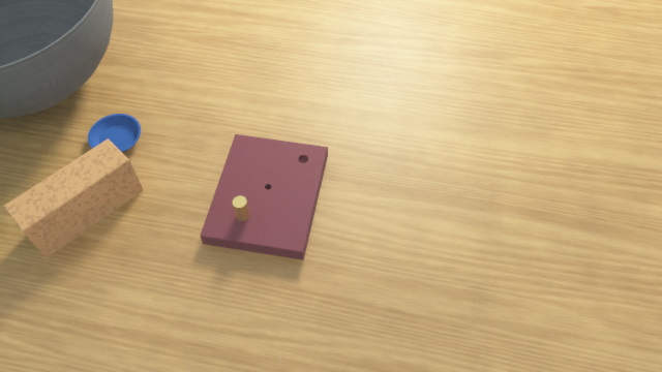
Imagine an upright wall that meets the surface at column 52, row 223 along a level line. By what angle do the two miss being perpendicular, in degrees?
90 deg
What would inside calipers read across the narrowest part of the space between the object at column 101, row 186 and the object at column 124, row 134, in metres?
0.013 metres
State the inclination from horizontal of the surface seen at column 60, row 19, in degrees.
44 deg
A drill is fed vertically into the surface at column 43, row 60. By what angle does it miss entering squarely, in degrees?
89 deg
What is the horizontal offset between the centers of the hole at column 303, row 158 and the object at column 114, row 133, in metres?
0.188 metres
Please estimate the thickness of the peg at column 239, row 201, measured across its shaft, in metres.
0.012 metres
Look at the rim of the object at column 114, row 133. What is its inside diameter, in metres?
0.046 metres
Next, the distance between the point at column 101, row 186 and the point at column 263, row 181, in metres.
0.139 metres
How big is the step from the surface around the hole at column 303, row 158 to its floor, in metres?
0.004 metres
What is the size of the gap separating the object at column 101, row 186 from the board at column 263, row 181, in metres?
0.071 metres
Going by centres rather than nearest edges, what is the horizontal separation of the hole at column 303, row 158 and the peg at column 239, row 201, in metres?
0.080 metres
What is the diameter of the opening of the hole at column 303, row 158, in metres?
0.010 metres
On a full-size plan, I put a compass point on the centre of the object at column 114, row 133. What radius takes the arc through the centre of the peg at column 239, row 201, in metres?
0.165 metres
